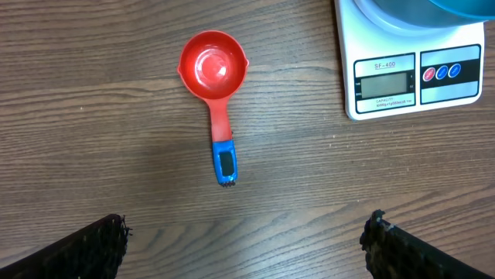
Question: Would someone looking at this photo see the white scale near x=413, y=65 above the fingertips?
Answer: Yes.

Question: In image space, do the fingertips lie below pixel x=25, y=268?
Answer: No.

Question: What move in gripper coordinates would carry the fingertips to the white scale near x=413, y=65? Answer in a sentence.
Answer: Measured from the fingertips in the tool frame, the white scale near x=413, y=65 lies 17.4 cm to the right, 2.7 cm up and 20.0 cm forward.

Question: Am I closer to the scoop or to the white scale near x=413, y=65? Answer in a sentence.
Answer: Of the scoop and the white scale, the manipulator's fingertips sit nearer to the scoop.

